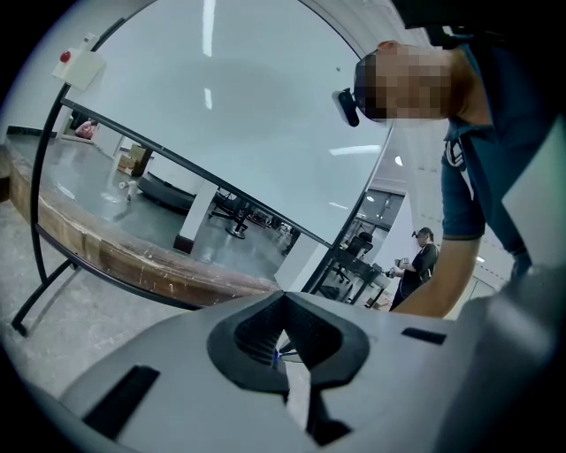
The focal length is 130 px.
Q: Which is nearest the camera out of the spot at (304,109) and the spot at (225,119)? Reply in plain English.
A: The spot at (225,119), it seems.
Q: I wonder if the spot at (315,261) is further away from the camera than the spot at (286,260). Write 1 for yes and 0 for no.
A: 0
Q: How far back from the lens is the spot at (222,257) (cm)? Reply in plain English.
A: I'd estimate 103.1 centimetres.
Q: From where this photo was taken, how far away is the spot at (406,232) (cm)? Reply in plain English.
A: The spot at (406,232) sits about 346.6 centimetres away.
Q: the depth at the spot at (198,238) (cm)? Reply in plain English.
A: Approximately 105.6 centimetres.
Q: Could you tell me how far apart the spot at (406,232) and the spot at (198,238) really are (cm)? Reply in plain English.
A: My estimate is 538.6 centimetres.
Q: I need the actual distance from the spot at (315,261) to the spot at (222,257), not the on-screen one. [cm] Reply in plain English.
A: My estimate is 74.4 centimetres.
Q: How far off is the spot at (225,119) from the spot at (286,260) (cm)? Reply in plain English.
A: I get 108.2 centimetres.
